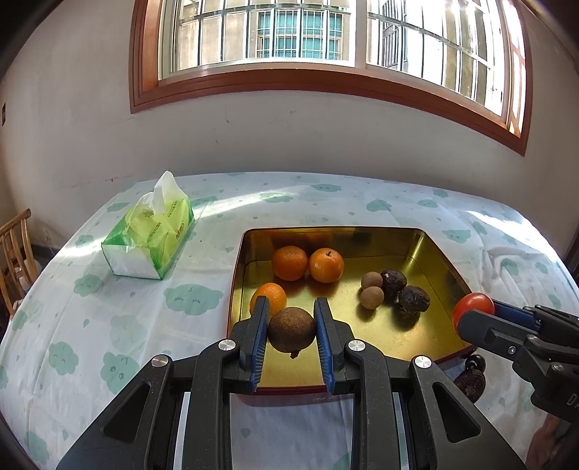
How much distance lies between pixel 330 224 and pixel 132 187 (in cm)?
54.2

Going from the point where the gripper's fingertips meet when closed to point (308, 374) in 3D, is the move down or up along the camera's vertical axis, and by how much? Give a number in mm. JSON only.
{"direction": "down", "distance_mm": 76}

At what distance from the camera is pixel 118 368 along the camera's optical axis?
14.3cm

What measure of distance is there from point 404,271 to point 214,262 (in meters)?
0.251

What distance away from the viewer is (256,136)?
597mm

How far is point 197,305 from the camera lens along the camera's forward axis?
219 mm

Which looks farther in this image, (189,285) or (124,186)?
(124,186)

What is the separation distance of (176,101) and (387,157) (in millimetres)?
681

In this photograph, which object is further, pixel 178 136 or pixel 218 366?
pixel 178 136

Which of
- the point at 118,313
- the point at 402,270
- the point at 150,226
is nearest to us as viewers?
the point at 118,313

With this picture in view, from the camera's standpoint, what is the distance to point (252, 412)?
137mm

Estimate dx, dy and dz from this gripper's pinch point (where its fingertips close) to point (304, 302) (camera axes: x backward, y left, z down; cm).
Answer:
(-10.0, -1.5, 2.6)

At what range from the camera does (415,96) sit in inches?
18.47

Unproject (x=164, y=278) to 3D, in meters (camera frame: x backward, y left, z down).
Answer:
(-0.246, 0.158, 0.043)

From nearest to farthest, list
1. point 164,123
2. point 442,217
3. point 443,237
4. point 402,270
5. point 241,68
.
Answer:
point 402,270, point 443,237, point 442,217, point 241,68, point 164,123

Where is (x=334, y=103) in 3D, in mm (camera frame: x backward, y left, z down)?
(-525, -121, -396)

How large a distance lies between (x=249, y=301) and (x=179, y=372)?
0.164 m

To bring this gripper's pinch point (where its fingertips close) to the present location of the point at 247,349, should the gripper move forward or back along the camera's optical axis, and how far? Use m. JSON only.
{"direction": "back", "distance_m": 0.053}

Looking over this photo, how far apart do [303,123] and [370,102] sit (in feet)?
0.679

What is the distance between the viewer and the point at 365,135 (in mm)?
572

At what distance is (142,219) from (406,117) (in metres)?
0.697

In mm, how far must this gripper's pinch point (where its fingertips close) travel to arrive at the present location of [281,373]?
84

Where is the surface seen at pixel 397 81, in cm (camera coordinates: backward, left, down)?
(-50.4, -33.6, -51.7)

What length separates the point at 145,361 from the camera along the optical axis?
0.157 m

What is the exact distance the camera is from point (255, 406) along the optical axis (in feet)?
0.465

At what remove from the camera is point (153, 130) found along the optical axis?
1.879 feet
